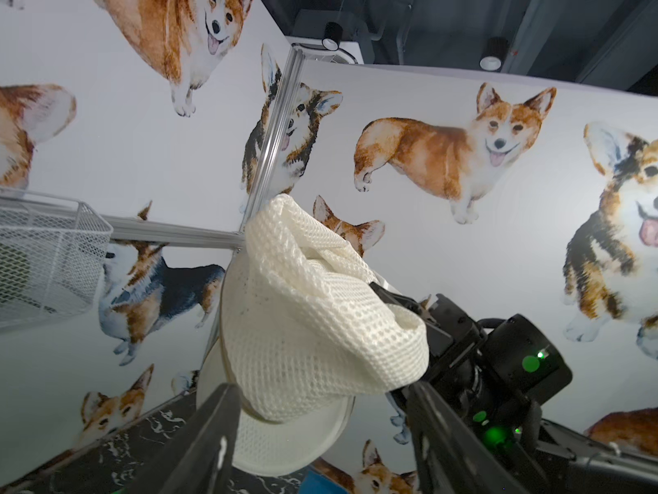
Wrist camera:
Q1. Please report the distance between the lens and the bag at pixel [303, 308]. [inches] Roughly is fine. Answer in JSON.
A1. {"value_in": 5}

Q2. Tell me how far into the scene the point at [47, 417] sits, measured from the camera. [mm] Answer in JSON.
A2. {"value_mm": 475}

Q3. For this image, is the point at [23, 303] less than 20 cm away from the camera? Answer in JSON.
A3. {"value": false}

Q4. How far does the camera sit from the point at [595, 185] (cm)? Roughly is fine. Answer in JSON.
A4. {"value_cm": 55}

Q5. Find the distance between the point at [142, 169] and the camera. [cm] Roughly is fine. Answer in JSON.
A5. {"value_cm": 50}

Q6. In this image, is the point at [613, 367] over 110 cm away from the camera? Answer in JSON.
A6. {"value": false}

